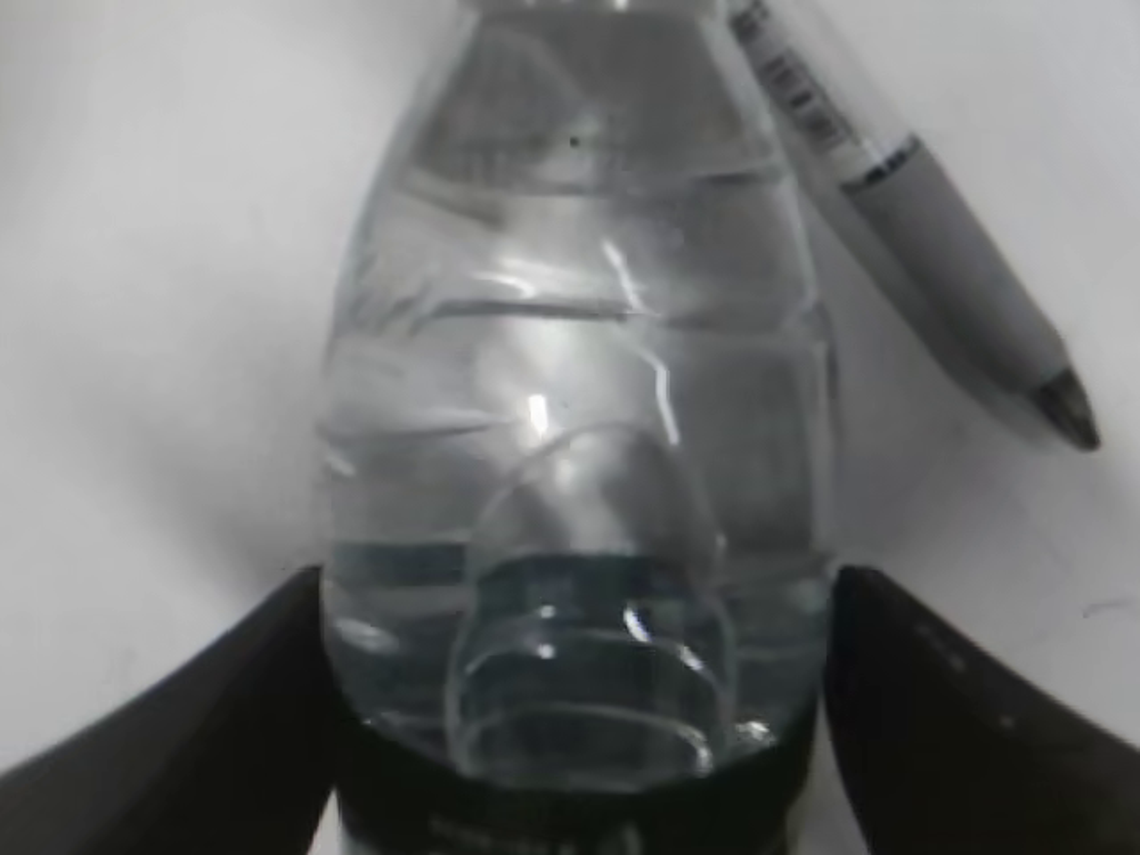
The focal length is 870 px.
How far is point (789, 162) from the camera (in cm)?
12.4
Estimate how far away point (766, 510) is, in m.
0.132
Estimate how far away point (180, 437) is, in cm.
13.5
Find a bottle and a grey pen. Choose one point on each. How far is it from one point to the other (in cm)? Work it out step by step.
Bottle: pixel (579, 410), depth ≈ 11.9 cm
Grey pen: pixel (900, 191), depth ≈ 11.8 cm
Gap across the image ≈ 5.2 cm
Depth gap = 11.9 - 11.8 = 0.1 cm
Distance = √(gap across the image² + depth gap²) = √(5.2² + 0.1²) = 5.2 cm
